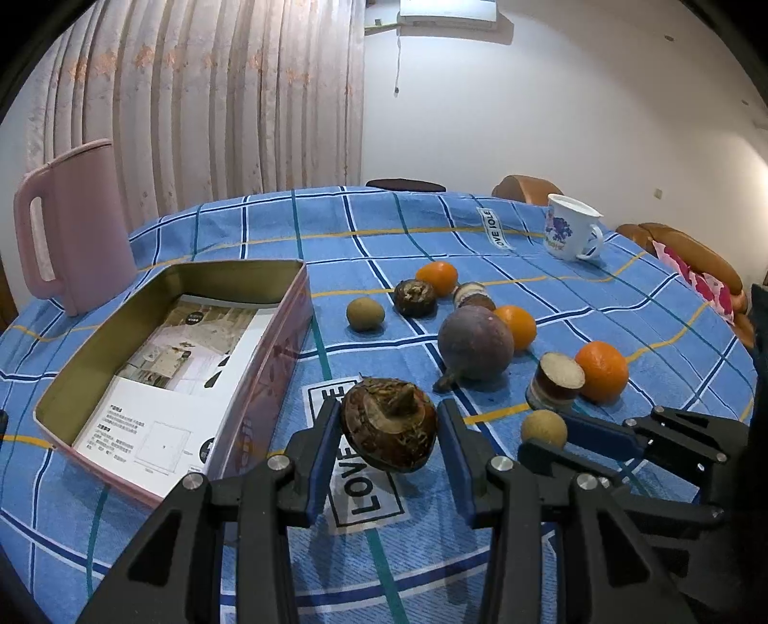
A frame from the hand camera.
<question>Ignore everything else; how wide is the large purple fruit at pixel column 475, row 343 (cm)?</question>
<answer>4.7 centimetres, roughly.</answer>
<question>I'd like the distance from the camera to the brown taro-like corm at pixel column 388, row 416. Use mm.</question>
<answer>Estimated at 104 millimetres.</answer>
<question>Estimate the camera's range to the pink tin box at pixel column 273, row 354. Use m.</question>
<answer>0.151 metres, roughly.</answer>
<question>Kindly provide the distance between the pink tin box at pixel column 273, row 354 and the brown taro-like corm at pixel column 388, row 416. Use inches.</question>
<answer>That's roughly 3.2 inches.</answer>
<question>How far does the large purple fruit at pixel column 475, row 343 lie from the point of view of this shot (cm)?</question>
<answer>About 16.5 centimetres from the camera.</answer>
